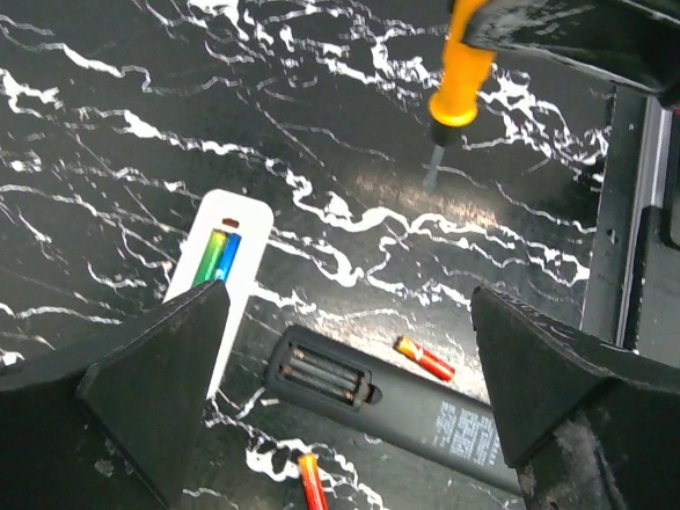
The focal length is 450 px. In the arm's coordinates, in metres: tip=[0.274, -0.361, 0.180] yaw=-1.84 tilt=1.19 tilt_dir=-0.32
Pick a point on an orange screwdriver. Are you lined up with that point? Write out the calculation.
Orange screwdriver: at (461, 72)
Where the gripper would land if lowered straight down: (319, 339)
Offset right in the picture: about 0.039 m
Offset up in the picture: about 0.079 m
Picture right, in the arm's axes = (cos(yaw), sin(yaw)) = (cos(-1.84), sin(-1.84)) = (-0.266, -0.964)
Picture up, in the arm's axes = (-sin(yaw), cos(yaw)) = (0.964, -0.266)
Move = offset right * picture right + offset up * picture up = 0.039 * (-0.266, -0.964) + 0.079 * (0.964, -0.266) = (0.066, -0.059) m
Target = tip + move = (0.274, -0.361) + (0.066, -0.059) = (0.340, -0.420) m
Length of the move = sqrt(0.066^2 + (-0.059)^2) = 0.089 m
Lined up (within 0.02 m)? 0.089 >= 0.02, so no
